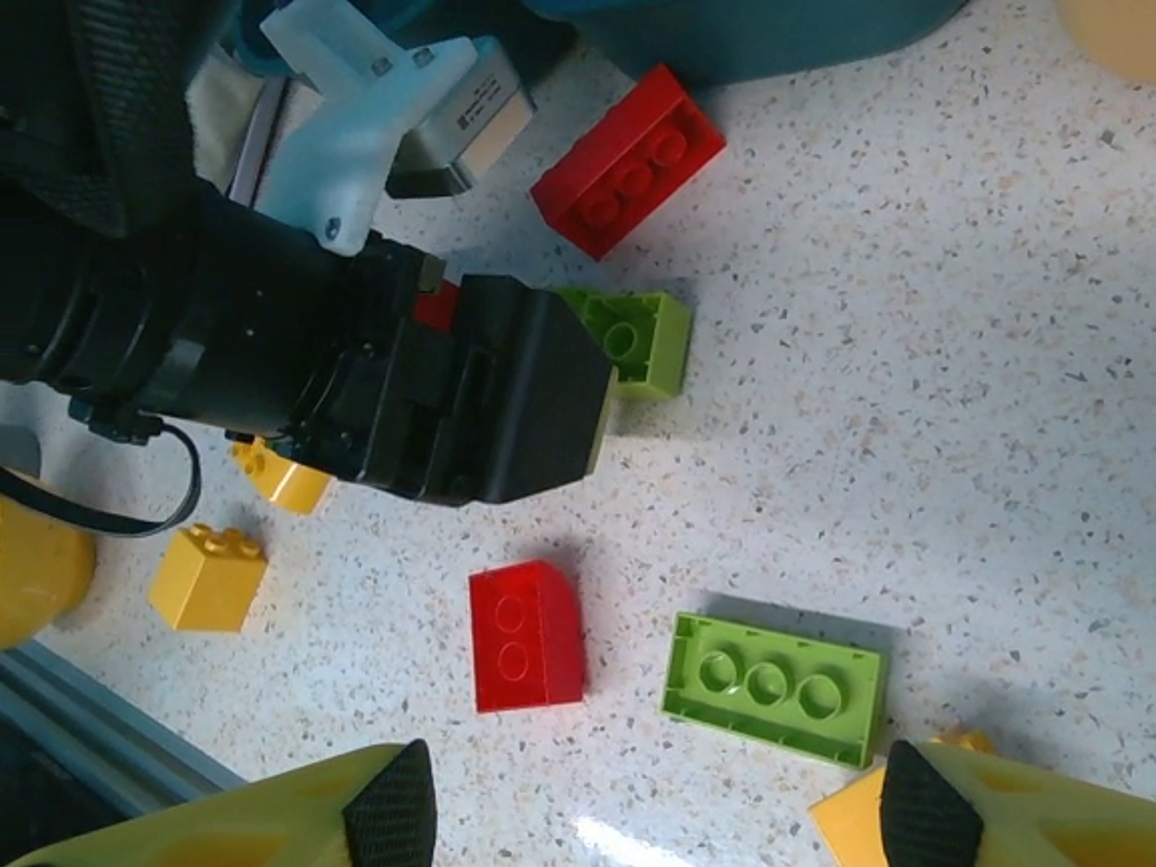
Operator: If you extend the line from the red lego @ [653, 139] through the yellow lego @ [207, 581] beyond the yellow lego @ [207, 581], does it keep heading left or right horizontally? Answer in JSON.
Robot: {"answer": "left"}
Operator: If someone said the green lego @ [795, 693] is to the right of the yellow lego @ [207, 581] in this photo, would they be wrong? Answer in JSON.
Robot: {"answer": "no"}
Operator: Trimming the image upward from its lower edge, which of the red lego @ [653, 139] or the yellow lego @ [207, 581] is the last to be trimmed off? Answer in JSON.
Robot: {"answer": "the red lego"}
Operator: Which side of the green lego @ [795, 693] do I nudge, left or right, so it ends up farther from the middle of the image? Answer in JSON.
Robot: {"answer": "left"}
